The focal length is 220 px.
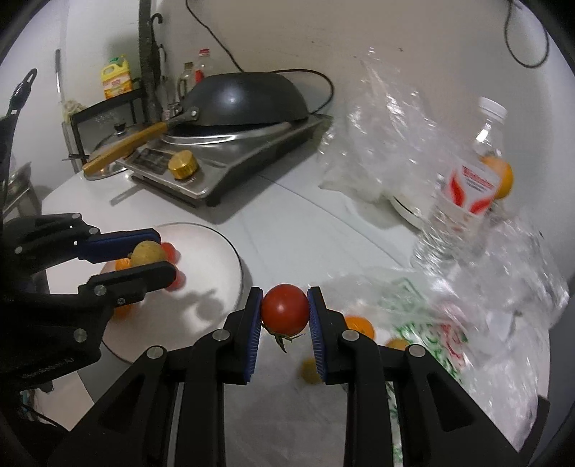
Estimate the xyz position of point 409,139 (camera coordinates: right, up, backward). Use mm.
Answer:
(141, 108, -204)

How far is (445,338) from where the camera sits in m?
0.16

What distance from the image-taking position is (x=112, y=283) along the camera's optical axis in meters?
0.09

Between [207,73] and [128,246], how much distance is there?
0.64 m

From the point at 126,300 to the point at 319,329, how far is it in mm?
97

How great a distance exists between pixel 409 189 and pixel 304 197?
0.548 feet

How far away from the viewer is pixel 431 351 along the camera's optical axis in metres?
0.16

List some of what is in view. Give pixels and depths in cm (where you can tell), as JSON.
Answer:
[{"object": "clear plastic bag", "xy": [449, 323]}, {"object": "red tomato", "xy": [285, 309], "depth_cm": 10.2}]

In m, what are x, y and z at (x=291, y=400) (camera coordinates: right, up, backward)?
(0.006, -0.138, -0.146)

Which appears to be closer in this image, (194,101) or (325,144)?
(325,144)

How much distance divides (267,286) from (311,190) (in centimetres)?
20.6

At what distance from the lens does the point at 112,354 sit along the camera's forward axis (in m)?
0.15

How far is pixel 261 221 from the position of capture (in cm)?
31.2

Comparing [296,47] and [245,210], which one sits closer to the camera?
[245,210]

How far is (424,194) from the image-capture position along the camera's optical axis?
0.869 ft

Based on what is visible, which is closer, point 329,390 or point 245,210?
point 329,390

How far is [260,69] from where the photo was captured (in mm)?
532

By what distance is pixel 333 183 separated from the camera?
38.0 cm
